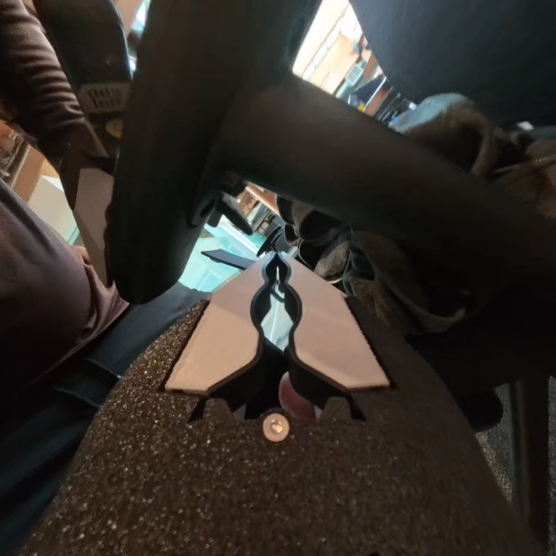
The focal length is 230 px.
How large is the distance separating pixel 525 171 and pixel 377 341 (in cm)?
20.1

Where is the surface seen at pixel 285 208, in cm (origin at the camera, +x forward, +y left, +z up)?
(24.6, -0.8, 7.4)

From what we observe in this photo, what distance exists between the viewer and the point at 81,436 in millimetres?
212

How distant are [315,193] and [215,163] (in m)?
0.054

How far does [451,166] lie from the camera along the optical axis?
0.376ft

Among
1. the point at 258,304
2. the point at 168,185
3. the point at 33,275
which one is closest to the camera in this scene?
the point at 258,304

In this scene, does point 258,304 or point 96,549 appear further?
point 258,304

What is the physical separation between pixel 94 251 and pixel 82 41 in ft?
0.439

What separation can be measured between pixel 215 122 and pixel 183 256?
0.093 m

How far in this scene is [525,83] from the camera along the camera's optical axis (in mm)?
253

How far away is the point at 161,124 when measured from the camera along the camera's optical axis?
10.1 centimetres

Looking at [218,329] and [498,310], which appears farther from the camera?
[498,310]

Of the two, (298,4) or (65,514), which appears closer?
(65,514)

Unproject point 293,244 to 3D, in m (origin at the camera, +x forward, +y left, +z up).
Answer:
(0.393, -0.027, 0.056)

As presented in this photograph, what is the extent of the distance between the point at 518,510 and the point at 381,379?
582 mm

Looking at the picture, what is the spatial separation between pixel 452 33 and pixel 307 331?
39.6 centimetres

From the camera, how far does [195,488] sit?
43 millimetres

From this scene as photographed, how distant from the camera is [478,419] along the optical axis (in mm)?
242

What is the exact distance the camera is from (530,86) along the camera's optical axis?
0.833 ft

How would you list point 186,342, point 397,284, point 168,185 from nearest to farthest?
point 186,342
point 168,185
point 397,284

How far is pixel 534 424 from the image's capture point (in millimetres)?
356

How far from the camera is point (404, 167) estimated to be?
11.0 cm

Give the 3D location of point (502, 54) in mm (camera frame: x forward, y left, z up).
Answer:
(240, -232, 231)
